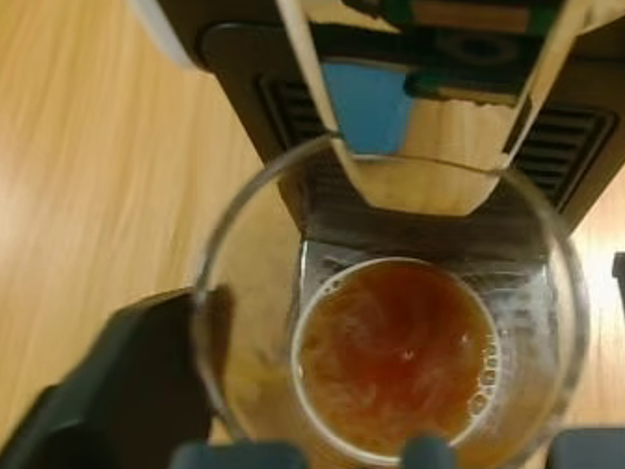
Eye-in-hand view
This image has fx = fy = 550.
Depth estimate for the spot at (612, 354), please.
188 millimetres
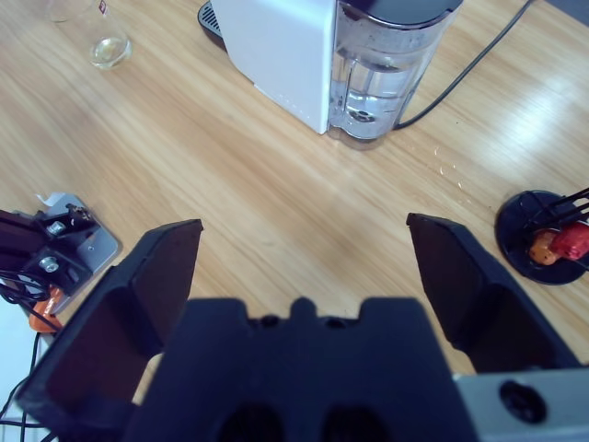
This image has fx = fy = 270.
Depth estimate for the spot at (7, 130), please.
382 millimetres
